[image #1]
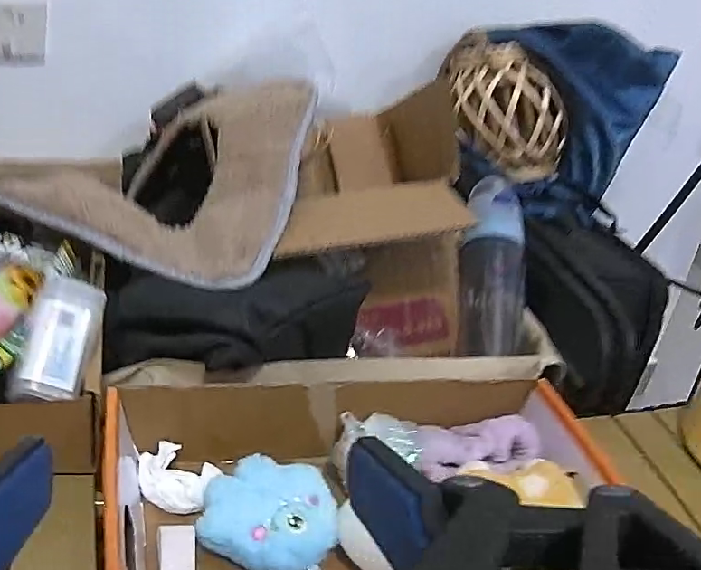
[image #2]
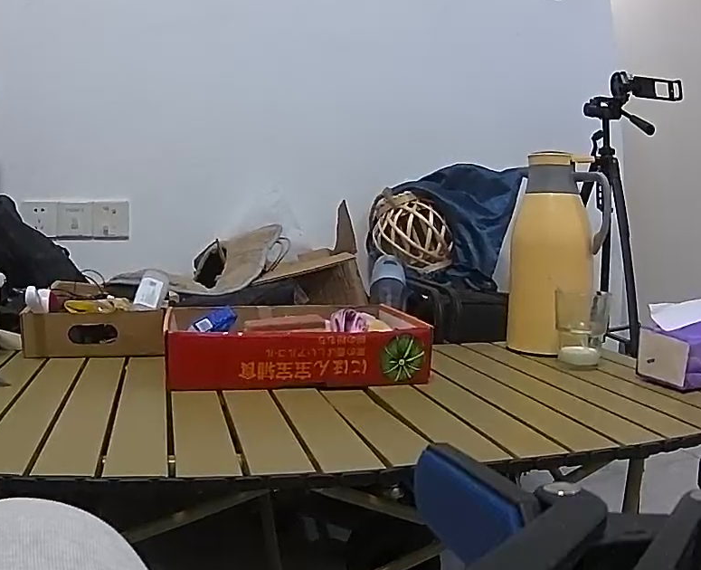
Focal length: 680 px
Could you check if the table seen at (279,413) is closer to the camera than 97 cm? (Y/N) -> Y
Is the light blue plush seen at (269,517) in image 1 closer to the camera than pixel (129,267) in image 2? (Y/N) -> Y
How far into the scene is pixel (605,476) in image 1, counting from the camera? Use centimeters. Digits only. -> 43
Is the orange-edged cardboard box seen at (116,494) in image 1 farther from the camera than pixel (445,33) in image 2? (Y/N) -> N
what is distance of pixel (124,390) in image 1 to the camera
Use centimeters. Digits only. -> 41
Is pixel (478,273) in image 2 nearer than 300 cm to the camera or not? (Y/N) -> Y
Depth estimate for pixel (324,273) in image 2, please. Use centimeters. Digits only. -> 125
